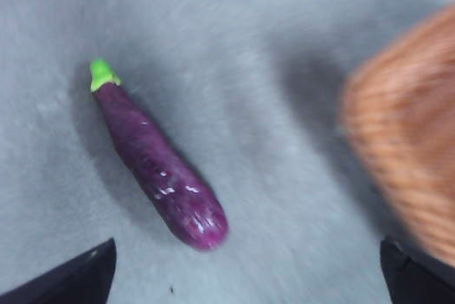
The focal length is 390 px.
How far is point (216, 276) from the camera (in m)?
0.31
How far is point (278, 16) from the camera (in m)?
0.37
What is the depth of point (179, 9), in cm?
35.8
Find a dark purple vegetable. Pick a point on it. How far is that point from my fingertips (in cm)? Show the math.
Where the fingertips would meet: pixel (249, 250), depth ≈ 13.3 cm
Dark purple vegetable: pixel (188, 205), depth ≈ 27.7 cm
Ahead = object depth - fingertip depth = 27.7 - 13.3 = 14.4 cm
Right of the fingertips ≈ -4.3 cm
Down from the fingertips ≈ -0.3 cm
Total distance = √(ahead² + right² + down²) = √(14.4² + (-4.3)² + (-0.3)²) = 15.0 cm
